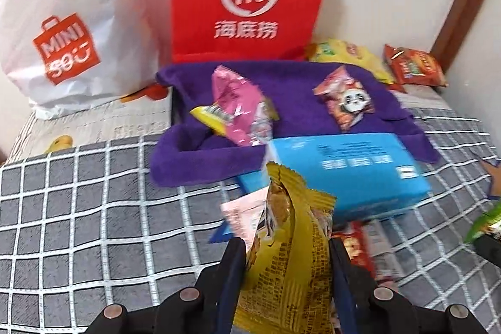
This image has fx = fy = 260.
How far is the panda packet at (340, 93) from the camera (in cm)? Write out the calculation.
Actual size ≈ 8.1 cm
Opposite edges: (327, 75), (360, 120)
Size in pixels = √((360 - 327)² + (120 - 75)²) = 56 px
Distance from the camera = focal length · actual size / size in pixels = 260 · 8.1 / 56 = 37.6 cm
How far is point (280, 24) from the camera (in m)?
0.357
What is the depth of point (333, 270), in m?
0.099
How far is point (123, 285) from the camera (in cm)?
17.8
